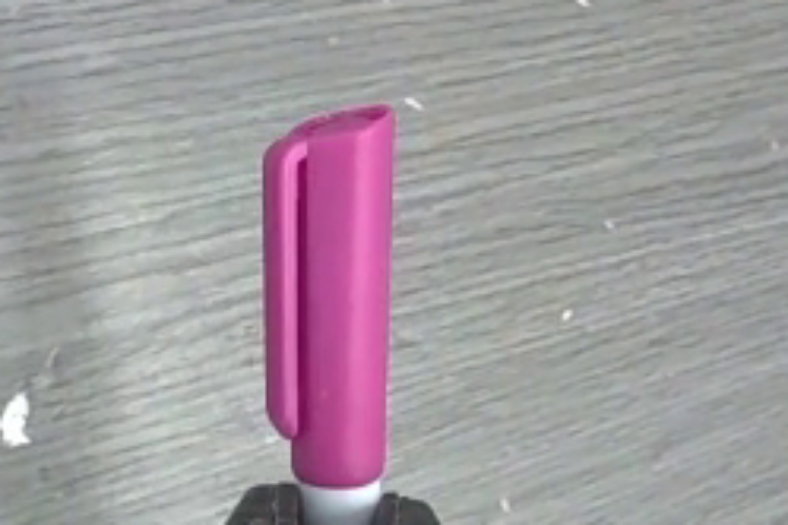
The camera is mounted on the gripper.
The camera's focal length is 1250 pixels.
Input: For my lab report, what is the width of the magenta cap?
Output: 1.4 centimeters
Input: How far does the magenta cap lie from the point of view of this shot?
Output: 13.1 centimeters
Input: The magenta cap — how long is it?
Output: 4.0 centimeters
